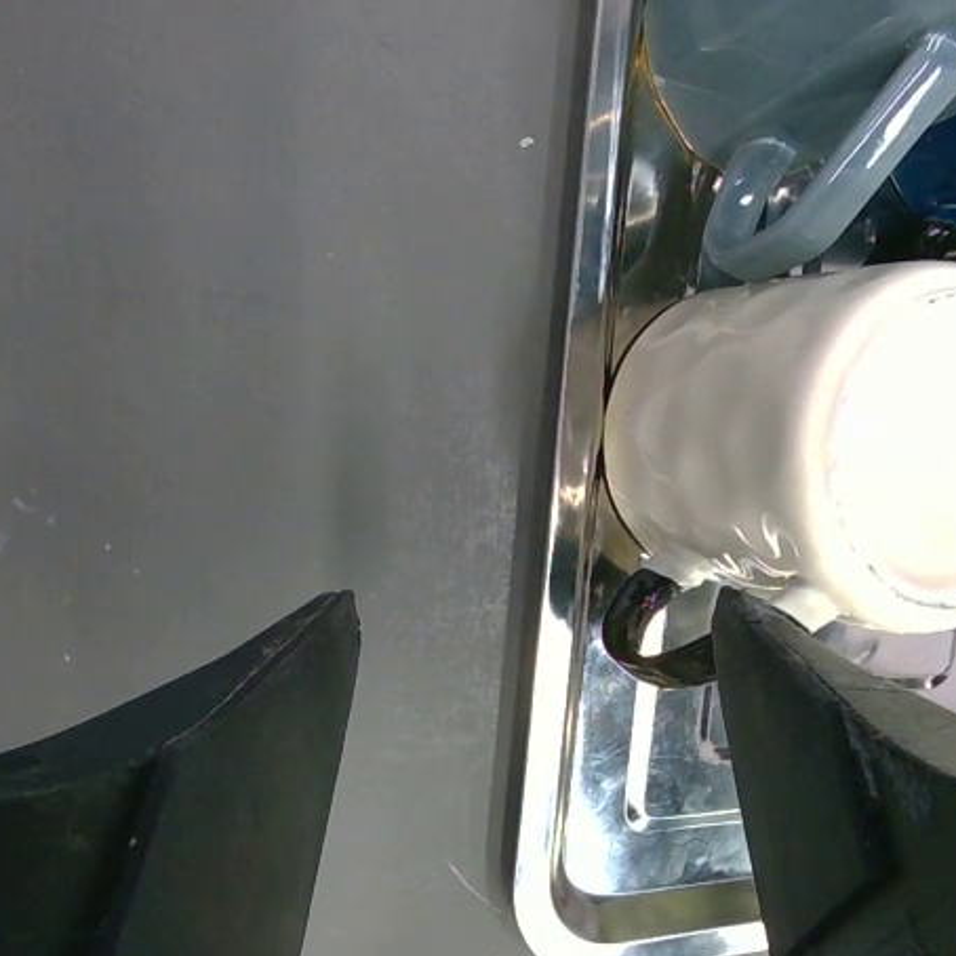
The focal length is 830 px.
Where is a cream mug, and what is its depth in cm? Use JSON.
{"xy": [843, 443], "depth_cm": 16.5}
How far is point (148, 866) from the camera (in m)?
0.073
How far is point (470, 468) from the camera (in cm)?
22.8
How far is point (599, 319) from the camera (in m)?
0.232
